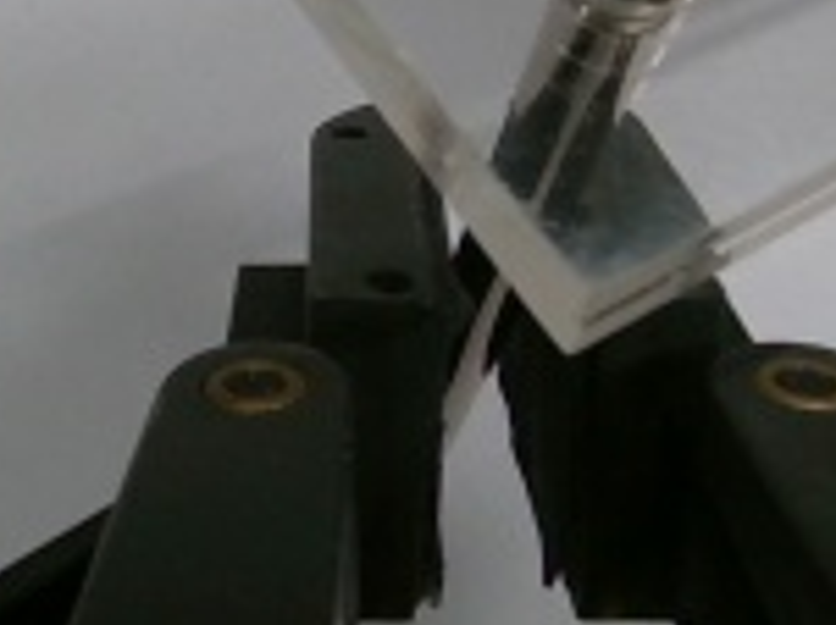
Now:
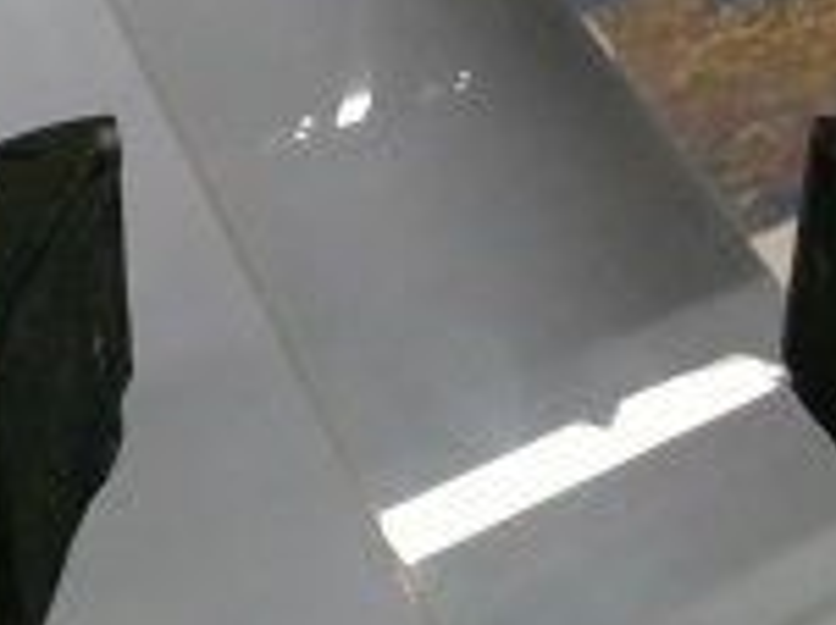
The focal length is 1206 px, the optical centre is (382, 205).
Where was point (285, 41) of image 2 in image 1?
out of view
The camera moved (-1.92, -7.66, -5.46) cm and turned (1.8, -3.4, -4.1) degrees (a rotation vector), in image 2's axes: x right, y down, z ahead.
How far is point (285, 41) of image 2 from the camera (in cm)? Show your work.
In image 1: out of view, so can't triangulate
Estimated depth ≈ 22.7 cm
